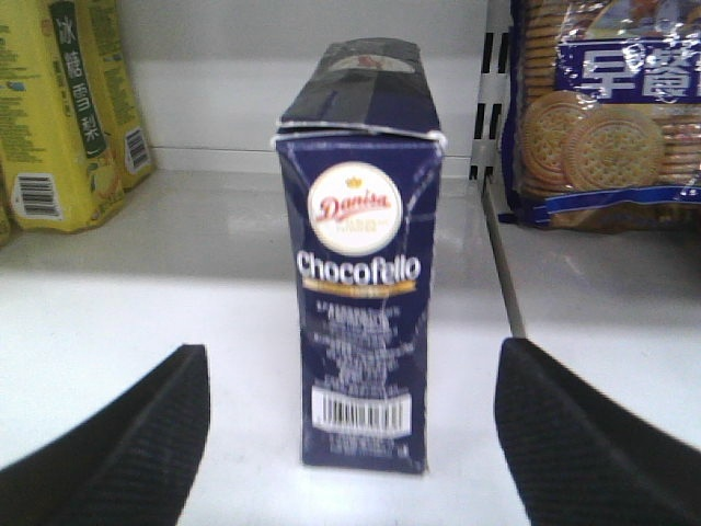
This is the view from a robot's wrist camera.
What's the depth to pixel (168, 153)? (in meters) 0.457 m
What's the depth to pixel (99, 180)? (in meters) 0.362 m
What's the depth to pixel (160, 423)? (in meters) 0.092 m
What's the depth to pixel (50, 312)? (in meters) 0.280 m
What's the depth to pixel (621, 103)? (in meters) 0.301 m
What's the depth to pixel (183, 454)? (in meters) 0.103 m
